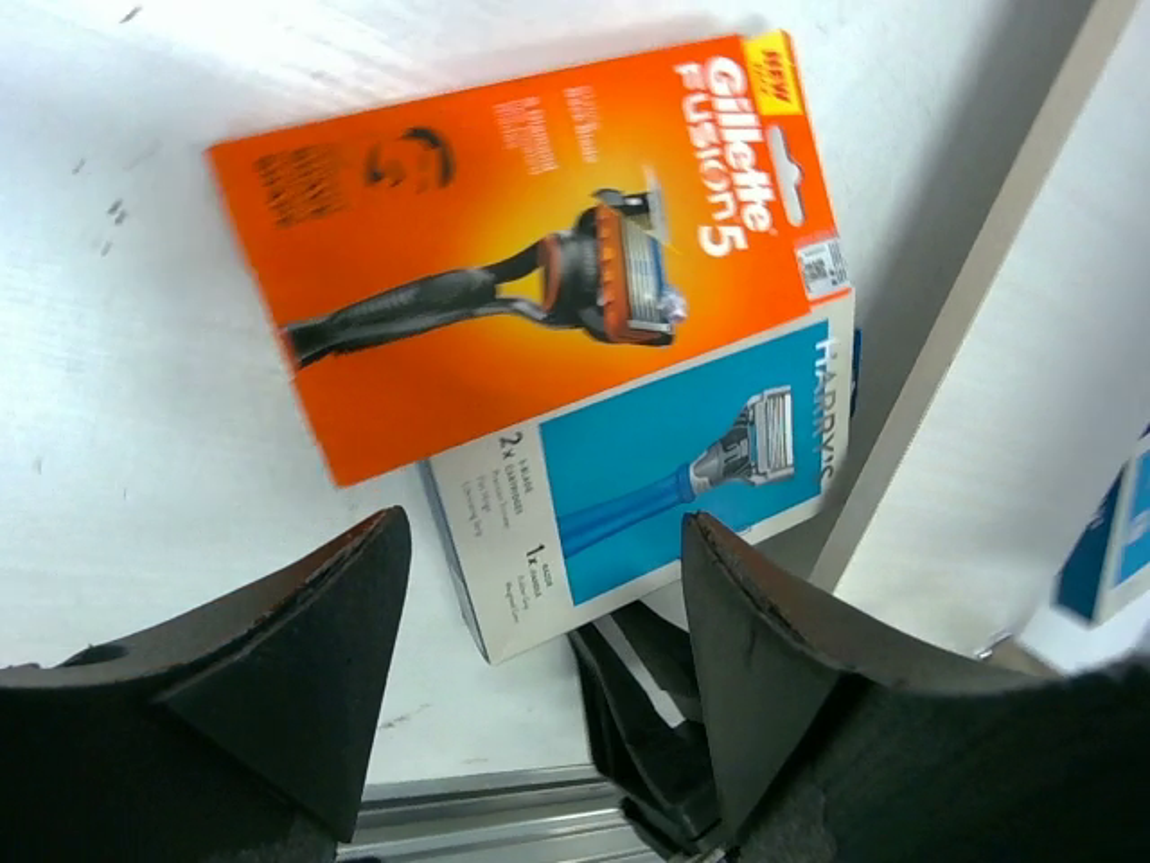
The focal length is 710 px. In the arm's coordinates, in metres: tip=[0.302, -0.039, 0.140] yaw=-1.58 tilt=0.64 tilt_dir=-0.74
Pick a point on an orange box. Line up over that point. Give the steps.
Orange box: at (480, 259)
Where the gripper would land: (448, 404)
Offset right in the image ≈ 0.017 m
Offset up in the image ≈ 0.038 m
Image right, in the arm's axes = (cos(yaw), sin(yaw)) = (cos(-1.58), sin(-1.58)) = (-0.009, -1.000)
Image up, in the arm's axes = (-sin(yaw), cos(yaw)) = (1.000, -0.009)
Move = offset right * image right + offset up * image up = 0.017 * (-0.009, -1.000) + 0.038 * (1.000, -0.009) = (0.038, -0.017) m
Goal = tip + move = (0.302, -0.039) + (0.038, -0.017) = (0.340, -0.056) m
Length of the move = sqrt(0.038^2 + (-0.017)^2) = 0.042 m
Lined up to begin with (within 0.02 m)? 0.042 >= 0.02, so no
